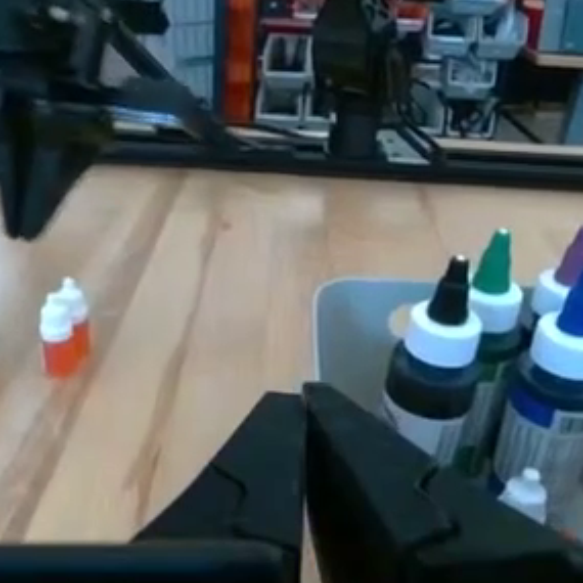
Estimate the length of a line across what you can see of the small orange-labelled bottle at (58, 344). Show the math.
Physical size: about 4.6 cm
Edge pixels: (53, 297), (63, 378)
Apparent size = sqrt((63 - 53)^2 + (378 - 297)^2) = 82 px
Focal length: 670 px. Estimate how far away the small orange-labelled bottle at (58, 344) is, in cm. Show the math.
Depth = focal length * physical size / apparent size = 670 * 4.6 / 82 = 37.6 cm
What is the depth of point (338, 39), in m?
0.632
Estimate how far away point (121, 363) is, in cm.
39.1
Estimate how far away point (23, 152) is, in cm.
36.7
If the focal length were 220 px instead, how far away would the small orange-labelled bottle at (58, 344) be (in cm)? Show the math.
Depth = focal length * physical size / apparent size = 220 * 4.6 / 82 = 12.3 cm
